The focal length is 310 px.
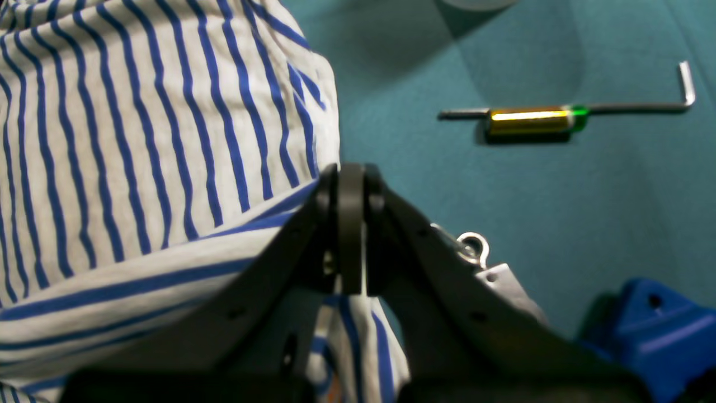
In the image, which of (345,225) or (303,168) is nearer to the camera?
(345,225)

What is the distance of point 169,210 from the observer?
7.18 inches

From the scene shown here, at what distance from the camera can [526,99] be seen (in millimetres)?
177

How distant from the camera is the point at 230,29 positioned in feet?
0.641

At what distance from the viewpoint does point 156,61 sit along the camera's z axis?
0.199 meters

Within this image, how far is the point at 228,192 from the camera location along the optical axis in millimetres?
180

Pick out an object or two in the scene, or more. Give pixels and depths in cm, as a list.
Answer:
- T-shirt (140, 167): 19.0 cm

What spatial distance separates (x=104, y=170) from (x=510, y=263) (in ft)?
0.822

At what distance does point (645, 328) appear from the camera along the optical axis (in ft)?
0.423

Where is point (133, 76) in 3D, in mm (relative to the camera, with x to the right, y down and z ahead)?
(-147, -82, 199)

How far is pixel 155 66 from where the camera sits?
198 mm

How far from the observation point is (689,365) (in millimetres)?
120

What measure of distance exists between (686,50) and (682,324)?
0.510ft

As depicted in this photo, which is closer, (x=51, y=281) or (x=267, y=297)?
(x=267, y=297)

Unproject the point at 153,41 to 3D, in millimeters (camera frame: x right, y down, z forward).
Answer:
(-135, -106, 200)

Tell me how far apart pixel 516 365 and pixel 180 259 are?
5.74 inches

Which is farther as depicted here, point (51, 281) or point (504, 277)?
point (51, 281)

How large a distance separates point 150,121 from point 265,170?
8.5 cm
